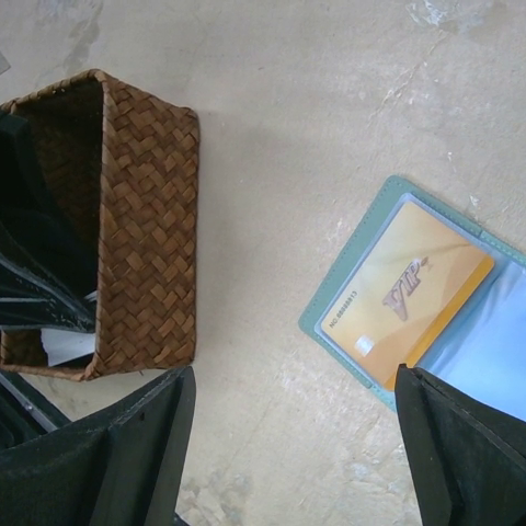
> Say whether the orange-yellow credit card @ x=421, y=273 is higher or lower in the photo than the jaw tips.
higher
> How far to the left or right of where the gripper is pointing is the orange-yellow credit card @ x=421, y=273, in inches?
2.5 right
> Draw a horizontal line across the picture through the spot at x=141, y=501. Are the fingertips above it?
yes
